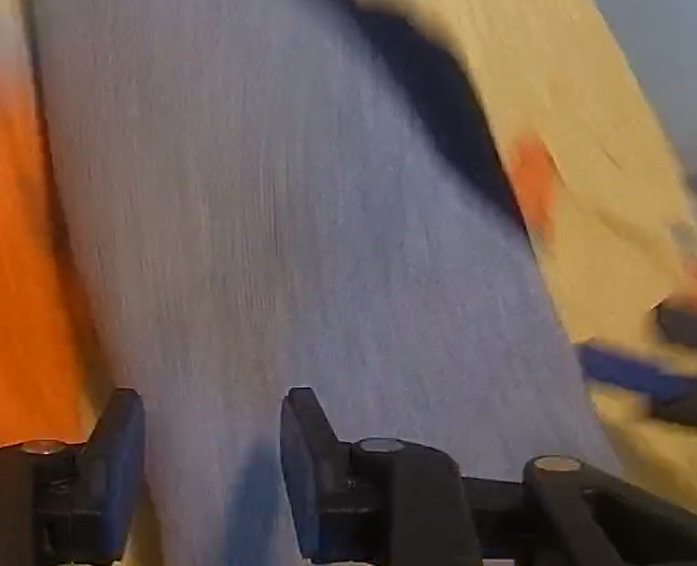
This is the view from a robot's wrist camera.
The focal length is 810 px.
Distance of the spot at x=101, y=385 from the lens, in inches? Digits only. 7.9
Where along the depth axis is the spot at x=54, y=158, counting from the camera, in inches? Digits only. 8.4
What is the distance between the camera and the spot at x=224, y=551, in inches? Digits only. 6.9
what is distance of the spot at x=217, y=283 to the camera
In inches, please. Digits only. 8.3
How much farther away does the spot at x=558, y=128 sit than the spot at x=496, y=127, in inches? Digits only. 3.2
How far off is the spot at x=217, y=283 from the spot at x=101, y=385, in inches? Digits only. 1.6
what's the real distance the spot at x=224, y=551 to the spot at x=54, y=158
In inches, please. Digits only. 4.6
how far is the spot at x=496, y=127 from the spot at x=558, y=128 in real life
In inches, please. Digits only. 4.0
